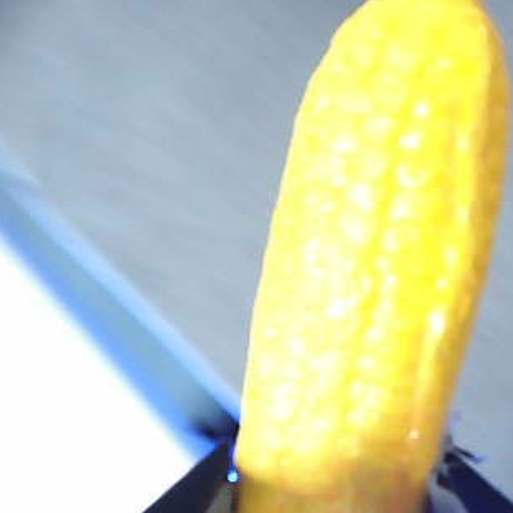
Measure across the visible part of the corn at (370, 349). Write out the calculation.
Real size ≈ 3.6 cm
Endpoints: (251, 325), (459, 368)
Apparent size = √((459 - 251)² + (368 - 325)²) = 212 px
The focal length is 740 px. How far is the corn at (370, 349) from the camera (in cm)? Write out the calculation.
Distance from the camera = focal length · real size / apparent size = 740 · 3.6 / 212 = 12.6 cm
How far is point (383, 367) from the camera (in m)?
0.116
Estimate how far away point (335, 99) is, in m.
0.115
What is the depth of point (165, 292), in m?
0.296
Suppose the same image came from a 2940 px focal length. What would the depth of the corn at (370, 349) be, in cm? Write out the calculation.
Distance from the camera = focal length · real size / apparent size = 2940 · 3.6 / 212 = 49.9 cm
